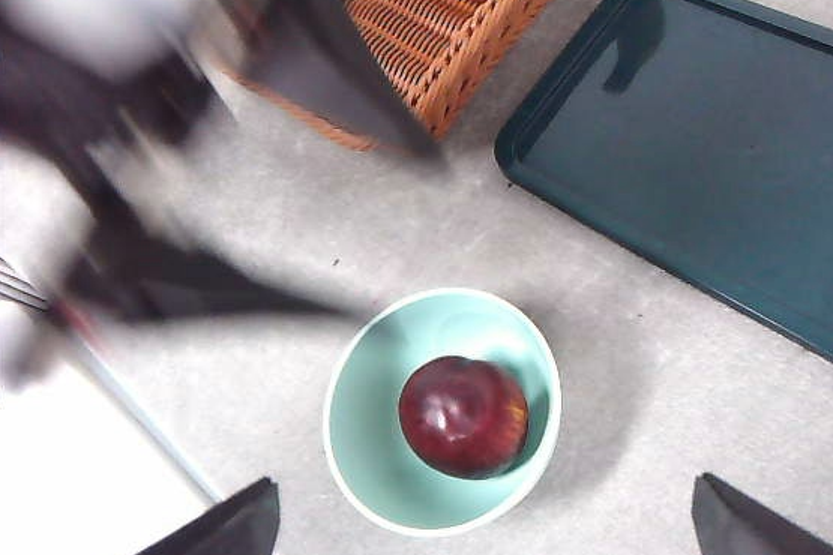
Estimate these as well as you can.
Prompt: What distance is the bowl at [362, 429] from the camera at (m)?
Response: 0.345 m

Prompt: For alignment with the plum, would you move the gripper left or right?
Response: Left

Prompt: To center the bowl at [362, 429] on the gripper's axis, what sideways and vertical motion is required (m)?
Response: 0.064 m to the left, then 0.097 m down

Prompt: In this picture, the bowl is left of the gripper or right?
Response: Left

